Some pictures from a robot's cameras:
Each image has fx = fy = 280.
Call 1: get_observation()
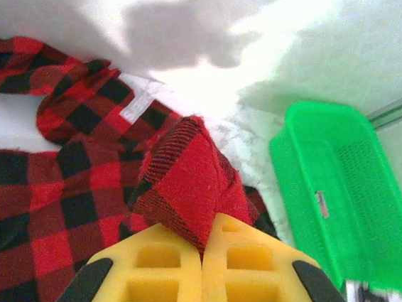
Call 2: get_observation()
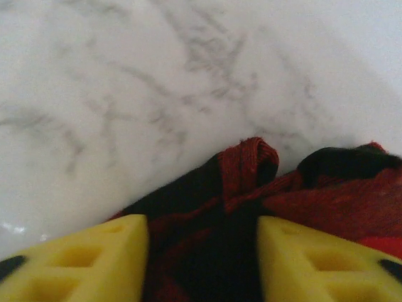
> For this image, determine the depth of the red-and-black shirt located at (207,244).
About 3.4 inches.
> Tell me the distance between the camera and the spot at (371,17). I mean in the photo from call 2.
About 4.0 inches.
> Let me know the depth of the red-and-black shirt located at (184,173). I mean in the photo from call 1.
About 2.9 inches.
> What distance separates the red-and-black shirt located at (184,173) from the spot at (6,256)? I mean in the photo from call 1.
About 13.1 inches.
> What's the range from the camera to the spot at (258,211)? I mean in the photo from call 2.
About 3.4 inches.
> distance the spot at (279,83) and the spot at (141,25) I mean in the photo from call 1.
About 10.6 inches.
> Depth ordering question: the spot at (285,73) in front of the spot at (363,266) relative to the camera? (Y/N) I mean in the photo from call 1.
Y.
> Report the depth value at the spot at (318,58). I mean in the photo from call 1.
About 17.7 inches.
